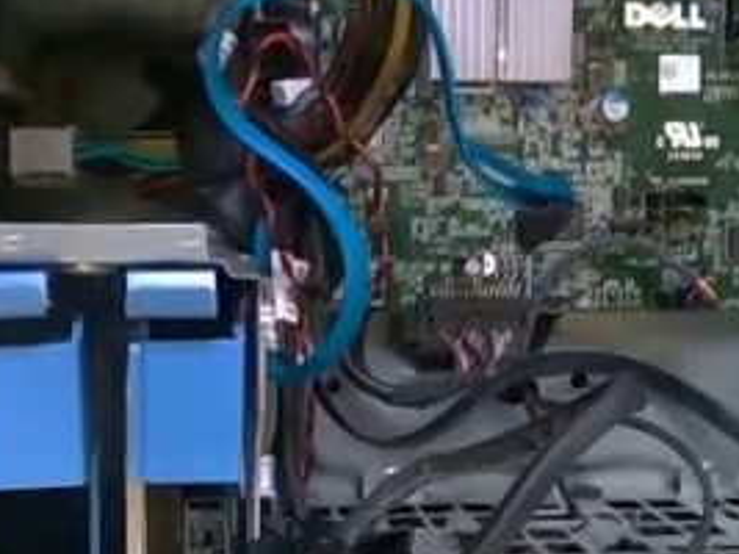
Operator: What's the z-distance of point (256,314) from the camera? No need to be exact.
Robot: 20 centimetres from the camera.
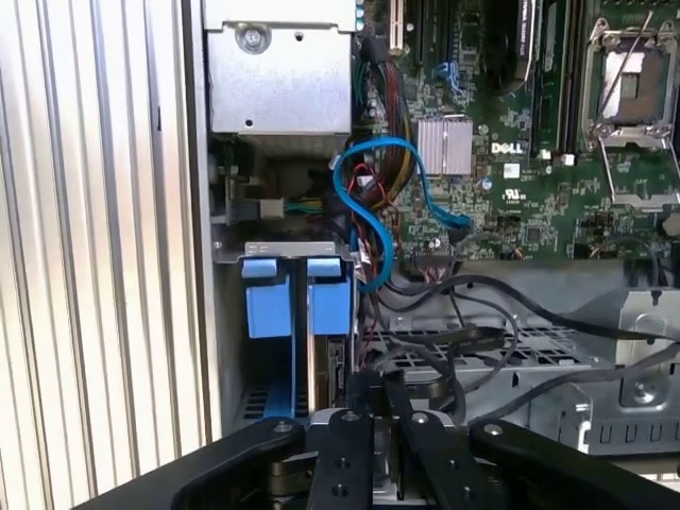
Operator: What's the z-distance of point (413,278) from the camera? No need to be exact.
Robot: 36 centimetres from the camera.
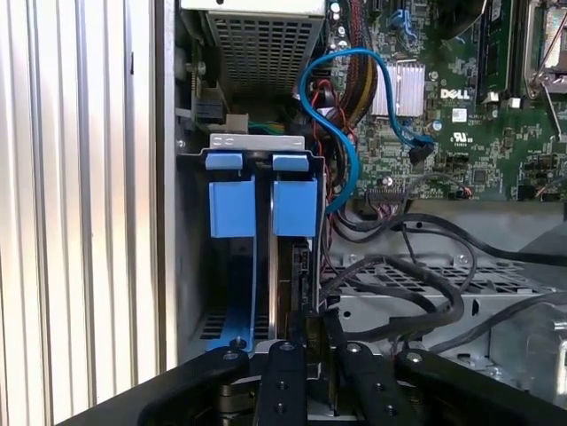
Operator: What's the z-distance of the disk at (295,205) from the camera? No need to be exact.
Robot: 17 centimetres from the camera.
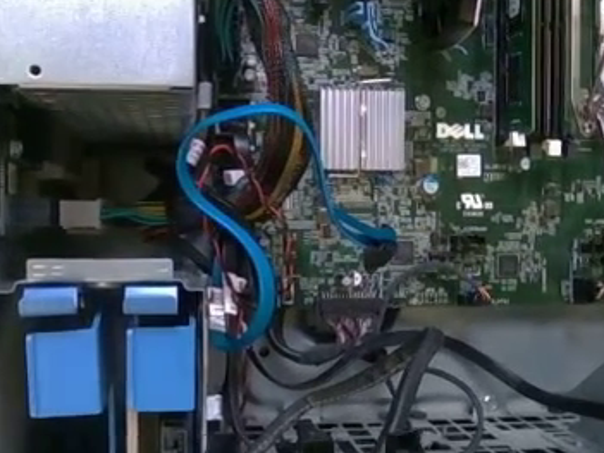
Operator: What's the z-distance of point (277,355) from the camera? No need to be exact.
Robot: 36 centimetres from the camera.
